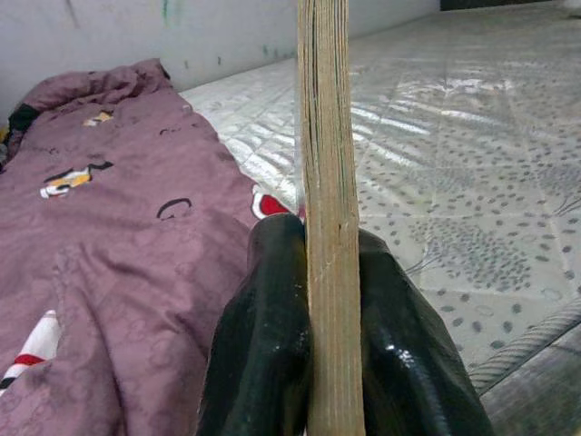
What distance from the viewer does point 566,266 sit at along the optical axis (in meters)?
0.269

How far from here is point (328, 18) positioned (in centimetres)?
8.1

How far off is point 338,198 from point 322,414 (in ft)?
0.120

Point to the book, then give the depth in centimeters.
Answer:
(329, 182), 7.0 centimeters

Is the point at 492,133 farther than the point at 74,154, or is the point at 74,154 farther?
the point at 74,154

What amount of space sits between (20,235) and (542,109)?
721mm

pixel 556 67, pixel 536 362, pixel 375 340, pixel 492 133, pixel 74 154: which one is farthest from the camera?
pixel 74 154

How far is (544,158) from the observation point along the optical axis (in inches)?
15.69

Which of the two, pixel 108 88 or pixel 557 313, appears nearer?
pixel 557 313

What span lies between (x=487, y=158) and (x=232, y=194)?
29.6 cm

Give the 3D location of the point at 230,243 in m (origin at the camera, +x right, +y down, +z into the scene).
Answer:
(-0.044, 0.018, 0.262)

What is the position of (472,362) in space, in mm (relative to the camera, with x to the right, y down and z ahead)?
(110, 88, 225)

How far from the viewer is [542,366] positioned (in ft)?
0.724

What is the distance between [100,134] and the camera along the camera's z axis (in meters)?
0.867

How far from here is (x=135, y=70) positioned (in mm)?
1199

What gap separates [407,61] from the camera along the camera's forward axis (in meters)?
0.964

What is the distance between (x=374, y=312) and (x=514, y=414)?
0.212m

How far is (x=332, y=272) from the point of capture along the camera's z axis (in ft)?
0.210
